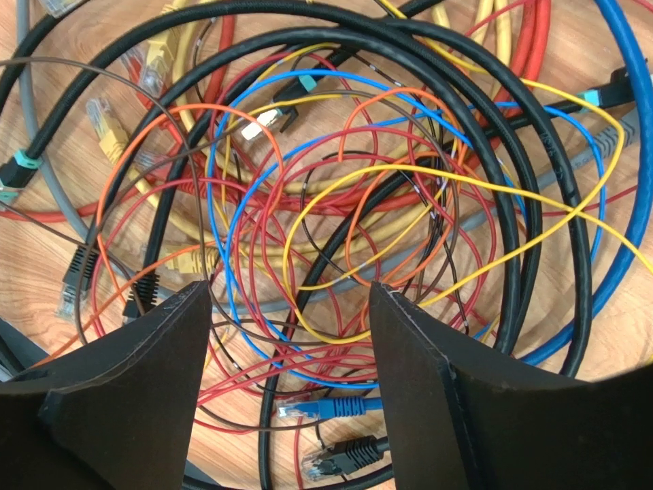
1. Is the surface at 123,105 in excess of 400mm from the lens? (yes/no)
No
2. At what distance from the camera does the surface at 52,92 appear?
Relative to the camera, the surface at 52,92 sits at a depth of 230mm.
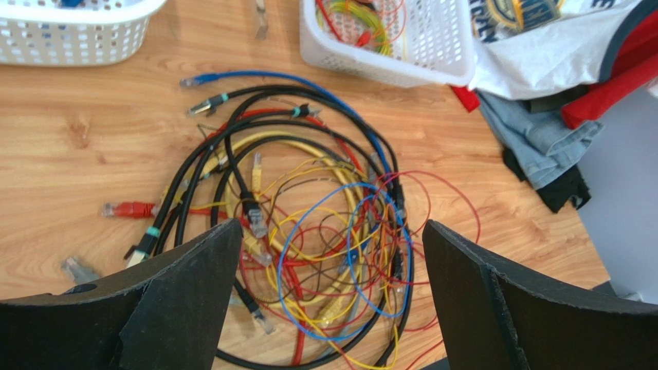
3. Is the surface at 267,193 in excess of 200mm from the lens? (yes/no)
Yes
4. At what distance from the camera does the surface at 40,83 appear?
Relative to the camera, the surface at 40,83 sits at a depth of 295mm.
